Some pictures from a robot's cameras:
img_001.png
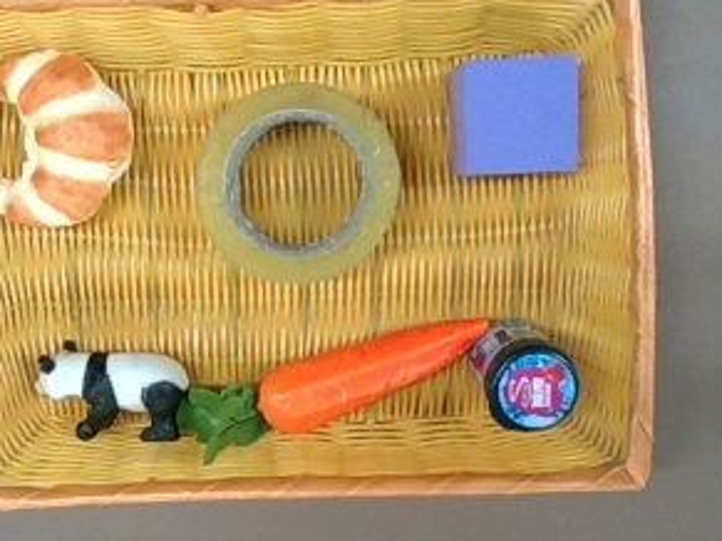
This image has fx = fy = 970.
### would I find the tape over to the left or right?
left

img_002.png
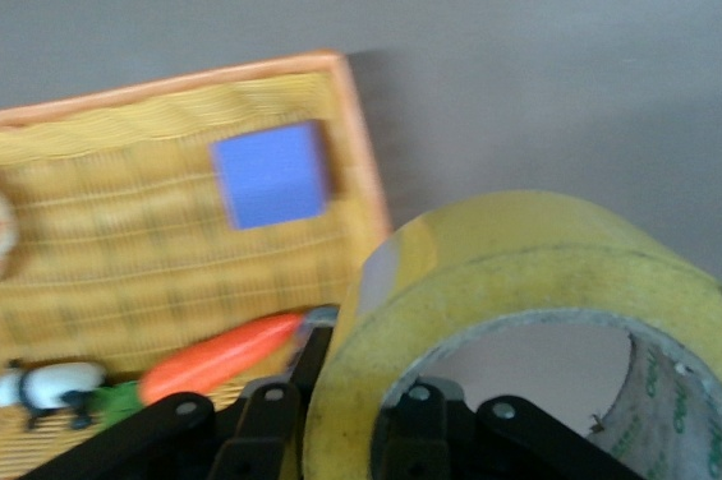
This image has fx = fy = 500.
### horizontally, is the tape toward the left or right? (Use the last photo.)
right

